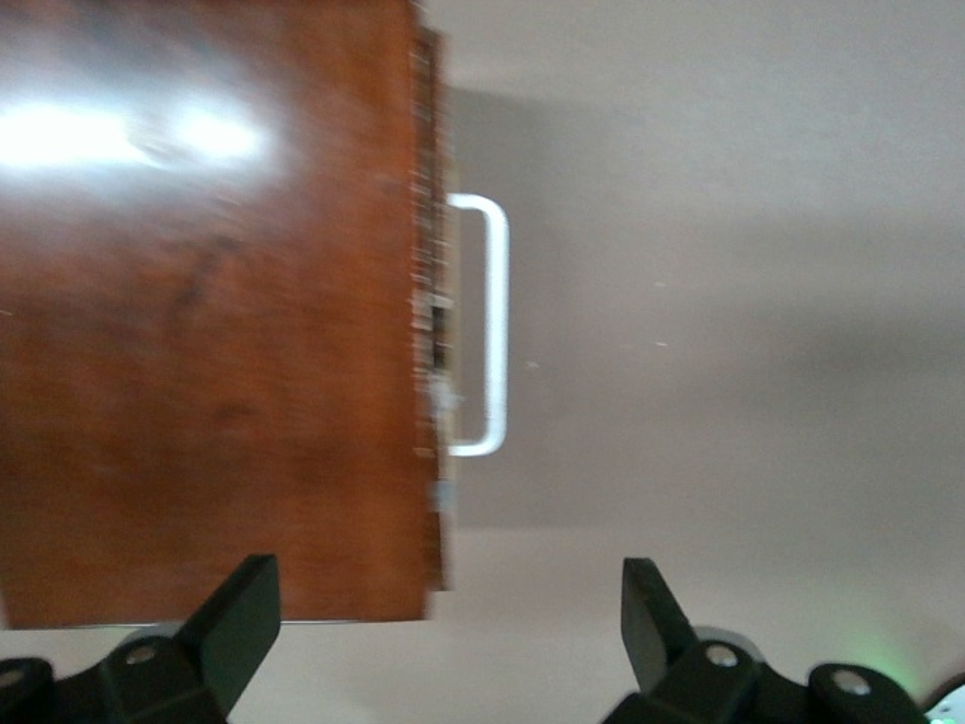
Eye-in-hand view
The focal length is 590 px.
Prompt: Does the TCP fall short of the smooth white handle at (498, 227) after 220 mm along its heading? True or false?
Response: True.

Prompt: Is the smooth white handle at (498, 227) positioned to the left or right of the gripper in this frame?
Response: Right.

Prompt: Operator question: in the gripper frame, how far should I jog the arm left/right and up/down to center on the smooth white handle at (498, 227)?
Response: 19 mm to the right, 155 mm up.

